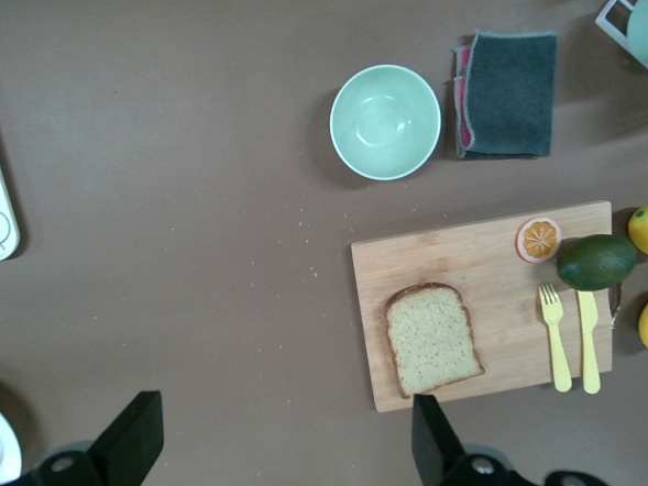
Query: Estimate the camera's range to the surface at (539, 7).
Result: The camera is 48.9 cm from the surface at (539, 7).
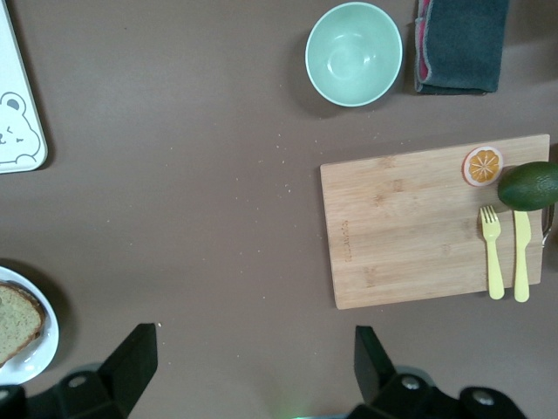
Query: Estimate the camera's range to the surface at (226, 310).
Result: The camera is 56.7 cm from the surface at (226, 310).
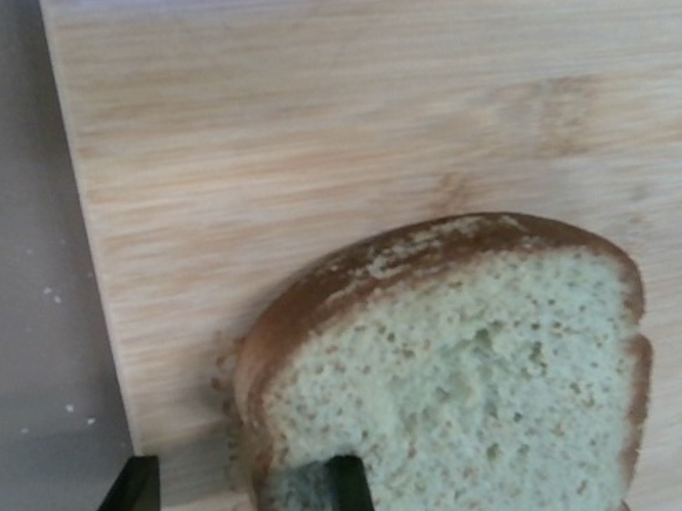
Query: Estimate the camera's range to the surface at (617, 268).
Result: The camera is 15.3 cm from the surface at (617, 268).
